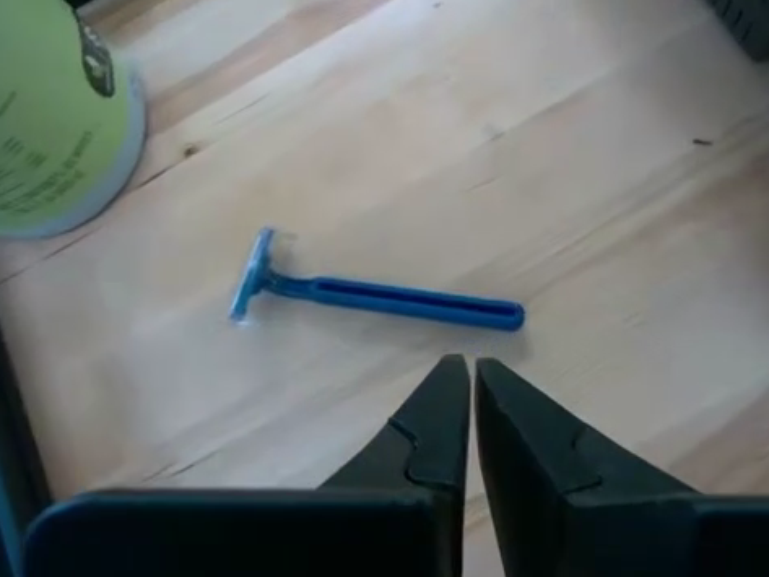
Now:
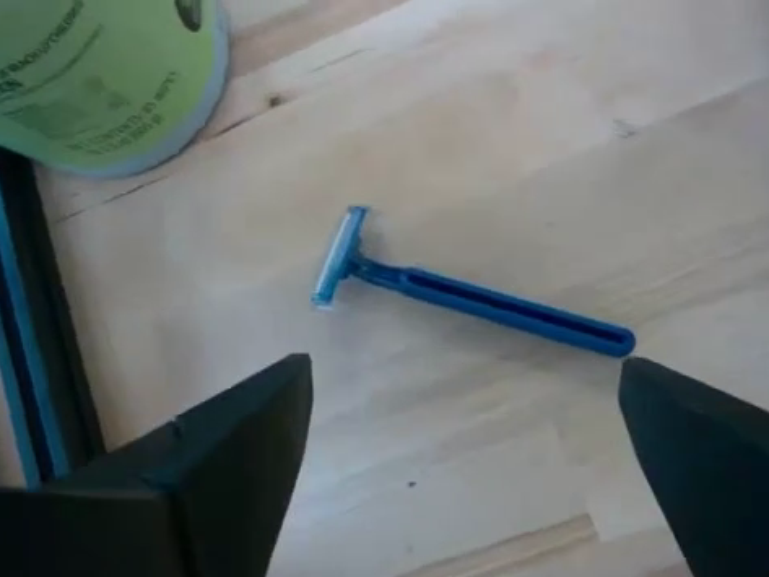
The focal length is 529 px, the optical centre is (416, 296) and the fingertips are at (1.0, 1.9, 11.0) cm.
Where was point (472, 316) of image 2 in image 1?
[382, 312]
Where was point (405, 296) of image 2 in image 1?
[318, 303]
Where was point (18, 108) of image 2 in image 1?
out of view
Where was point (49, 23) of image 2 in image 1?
out of view
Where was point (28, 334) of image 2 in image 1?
out of view
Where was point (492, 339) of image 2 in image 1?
[402, 331]
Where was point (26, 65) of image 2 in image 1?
out of view
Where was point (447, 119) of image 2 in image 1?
[341, 144]
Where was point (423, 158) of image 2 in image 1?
[322, 180]
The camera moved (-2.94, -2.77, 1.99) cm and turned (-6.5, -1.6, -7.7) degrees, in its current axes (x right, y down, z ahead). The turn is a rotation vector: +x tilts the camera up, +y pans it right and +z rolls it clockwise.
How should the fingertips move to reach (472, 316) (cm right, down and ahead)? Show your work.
Same point in image 1: (382, 312)
Lens distortion: small
Without the rotation = (382, 312) rotated by (6.5, 1.6, 7.7) degrees = (399, 248)
Parallax in x = 399 - 472 = -73 px
Pixels from centre = 399 - 416 = -17 px
Depth = (focal length * move right - pixels from centre * move ahead) / parallax = (529 * (-2.94) - (-17) * 1.99) / (-73) = (-1555.26 - (-33.83)) / (-73) = -1521.43 / (-73) = 20.8 cm
Right of the camera = (x - centre x) * depth / focal length = (472 - 416) * 20.8 / 529 = 2.2 cm
Down from the camera = (y - centre y) * depth / focal length = (316 - 296) * 20.8 / 529 = 0.8 cm
Offset = (right, down, depth) - fingertips = (2.2, 0.8, 20.8) - (1.0, 1.9, 11.0) = (1.2, -1.1, 9.8) cm
Between the fingers? no
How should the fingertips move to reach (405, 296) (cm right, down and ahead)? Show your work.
Same point in image 1: (318, 303)
Lens distortion: small
Without the rotation = (318, 303) rotated by (6.5, 1.6, 7.7) degrees = (337, 231)
Parallax in x = 337 - 405 = -68 px
Pixels from centre = 337 - 416 = -79 px
Depth = (focal length * move right - pixels from centre * move ahead) / parallax = (529 * (-2.94) - (-79) * 1.99) / (-68) = (-1555.26 - (-157.21)) / (-68) = -1398.05 / (-68) = 20.6 cm
Right of the camera = (x - centre x) * depth / focal length = (405 - 416) * 20.6 / 529 = -0.4 cm
Down from the camera = (y - centre y) * depth / focal length = (296 - 296) * 20.6 / 529 = 0.0 cm
Offset = (right, down, depth) - fingertips = (-0.4, 0.0, 20.6) - (1.0, 1.9, 11.0) = (-1.4, -1.9, 9.6) cm
Between the fingers? no
